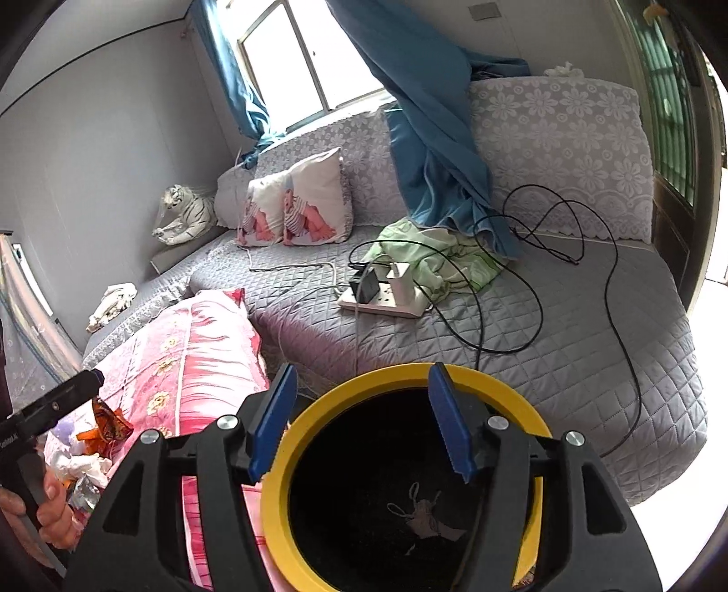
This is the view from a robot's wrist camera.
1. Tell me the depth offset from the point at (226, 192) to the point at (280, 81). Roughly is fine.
Approximately -0.4 metres.
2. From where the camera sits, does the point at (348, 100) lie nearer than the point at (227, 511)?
No.
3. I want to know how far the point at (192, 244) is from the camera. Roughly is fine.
Approximately 2.0 metres.
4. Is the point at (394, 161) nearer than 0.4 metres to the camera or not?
No.
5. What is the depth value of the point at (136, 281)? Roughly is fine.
Approximately 1.9 metres.
